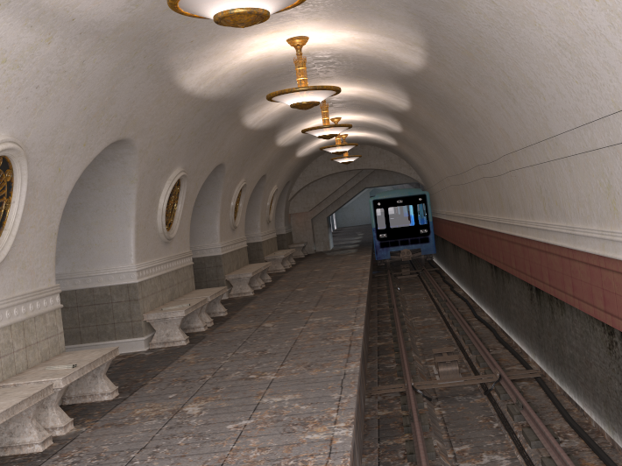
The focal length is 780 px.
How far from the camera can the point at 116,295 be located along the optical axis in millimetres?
11305

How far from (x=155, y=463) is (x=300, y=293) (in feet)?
34.9

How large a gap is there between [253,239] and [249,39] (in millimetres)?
13740

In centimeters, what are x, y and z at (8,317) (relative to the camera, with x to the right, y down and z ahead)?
(-279, 78, 742)

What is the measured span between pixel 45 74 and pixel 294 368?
158 inches

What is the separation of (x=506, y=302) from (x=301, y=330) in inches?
185

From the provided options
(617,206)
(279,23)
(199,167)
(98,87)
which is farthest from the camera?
(199,167)

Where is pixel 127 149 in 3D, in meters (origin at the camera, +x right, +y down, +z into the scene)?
(-2.39, -1.10, 10.27)

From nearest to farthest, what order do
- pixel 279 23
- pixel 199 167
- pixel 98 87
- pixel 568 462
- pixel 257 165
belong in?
pixel 568 462
pixel 98 87
pixel 279 23
pixel 199 167
pixel 257 165

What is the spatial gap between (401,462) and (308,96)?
15.3ft

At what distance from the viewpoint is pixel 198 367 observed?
9461mm

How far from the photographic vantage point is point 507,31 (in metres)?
6.77

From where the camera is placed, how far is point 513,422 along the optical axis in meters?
9.05

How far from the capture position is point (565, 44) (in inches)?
230

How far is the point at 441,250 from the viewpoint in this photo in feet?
92.5

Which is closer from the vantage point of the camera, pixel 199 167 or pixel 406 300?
pixel 199 167

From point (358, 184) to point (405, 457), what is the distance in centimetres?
2399

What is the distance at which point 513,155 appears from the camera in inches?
404

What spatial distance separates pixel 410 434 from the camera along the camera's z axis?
29.9 feet

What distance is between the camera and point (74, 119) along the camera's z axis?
7999 millimetres

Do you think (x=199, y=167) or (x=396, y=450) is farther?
(x=199, y=167)

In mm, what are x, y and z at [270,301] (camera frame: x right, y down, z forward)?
(-803, 1363, 15623)

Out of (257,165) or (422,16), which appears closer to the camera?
(422,16)
